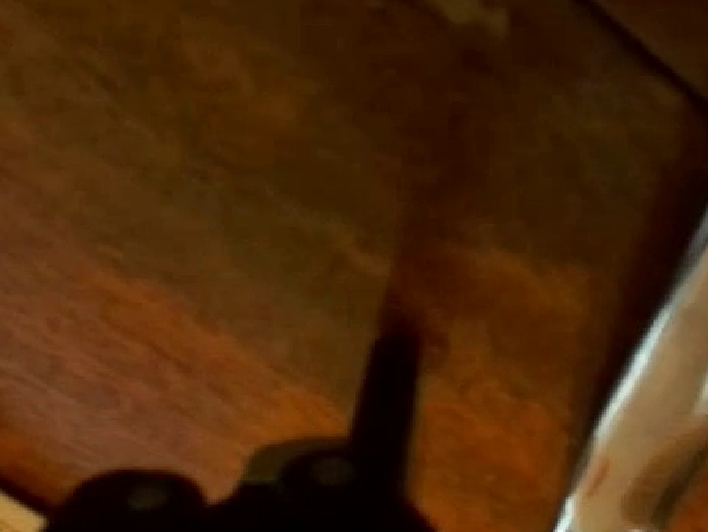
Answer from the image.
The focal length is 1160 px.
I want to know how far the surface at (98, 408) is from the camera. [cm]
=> 19.3 cm
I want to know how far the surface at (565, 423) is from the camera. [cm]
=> 16.9 cm
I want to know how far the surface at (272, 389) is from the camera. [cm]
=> 17.9 cm
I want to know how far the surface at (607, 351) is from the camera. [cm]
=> 15.6 cm
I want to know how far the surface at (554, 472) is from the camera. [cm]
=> 18.0 cm
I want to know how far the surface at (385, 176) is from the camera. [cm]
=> 14.0 cm
